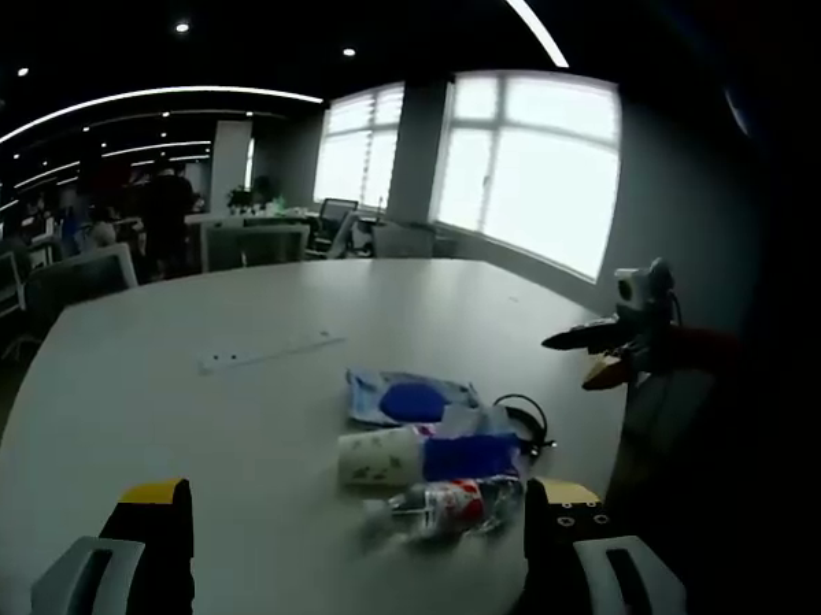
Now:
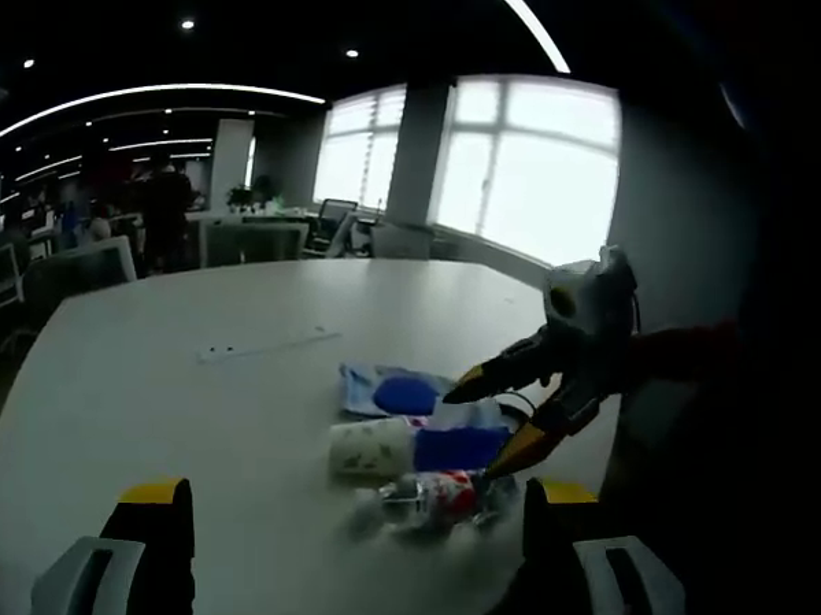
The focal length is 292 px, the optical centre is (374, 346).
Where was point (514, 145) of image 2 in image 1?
[514, 141]
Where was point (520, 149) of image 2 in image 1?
[520, 145]
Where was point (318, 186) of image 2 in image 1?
[318, 186]
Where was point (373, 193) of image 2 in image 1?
[373, 192]
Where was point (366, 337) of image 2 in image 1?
[371, 341]
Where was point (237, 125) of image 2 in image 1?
[235, 126]
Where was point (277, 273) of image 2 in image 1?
[279, 276]
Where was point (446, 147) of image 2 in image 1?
[445, 144]
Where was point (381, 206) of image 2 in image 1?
[382, 204]
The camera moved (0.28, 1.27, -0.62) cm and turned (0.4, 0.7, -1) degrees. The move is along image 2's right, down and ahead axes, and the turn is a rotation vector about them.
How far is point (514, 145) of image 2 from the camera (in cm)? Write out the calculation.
Match in image 1: (514, 141)
Lens distortion: too large to triangulate
Depth ≈ 200.9 cm
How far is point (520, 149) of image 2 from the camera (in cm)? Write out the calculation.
Match in image 1: (520, 145)
Lens distortion: too large to triangulate
Depth ≈ 198.1 cm
